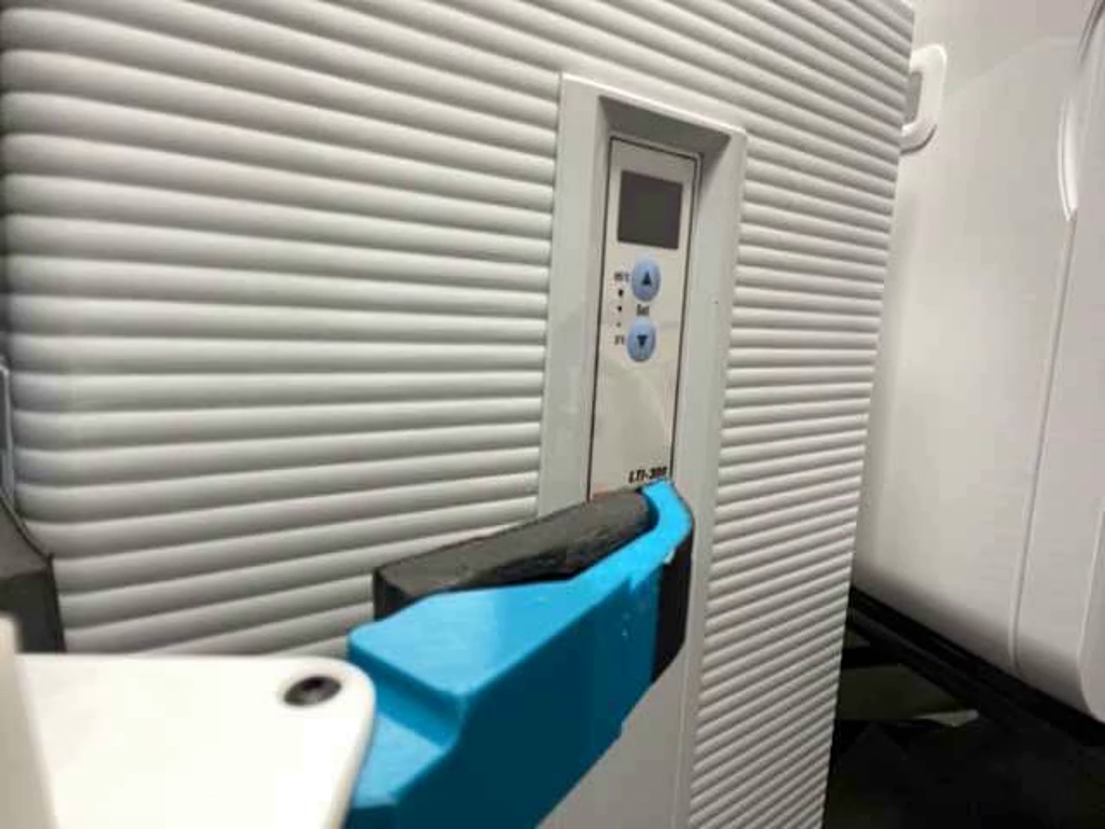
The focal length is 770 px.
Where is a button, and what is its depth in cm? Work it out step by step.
Location: (646, 272)
Endpoints: (645, 258), (645, 301)
Span in pixels = 301 - 258 = 43 px
Physical span: about 1.2 cm
Depth = focal length * physical span / span in pixels = 770 * 1.2 / 43 = 21.5 cm
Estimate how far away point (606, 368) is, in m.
0.222
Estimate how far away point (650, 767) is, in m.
0.262
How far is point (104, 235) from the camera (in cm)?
14.4
